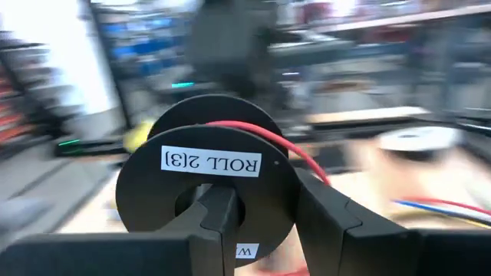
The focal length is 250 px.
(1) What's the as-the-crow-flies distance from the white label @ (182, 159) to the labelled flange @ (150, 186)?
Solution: approx. 1.7 cm
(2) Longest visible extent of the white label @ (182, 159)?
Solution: approx. 3.5 cm
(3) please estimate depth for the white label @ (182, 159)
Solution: approx. 8.7 cm
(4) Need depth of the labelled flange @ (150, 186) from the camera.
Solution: approx. 9.1 cm
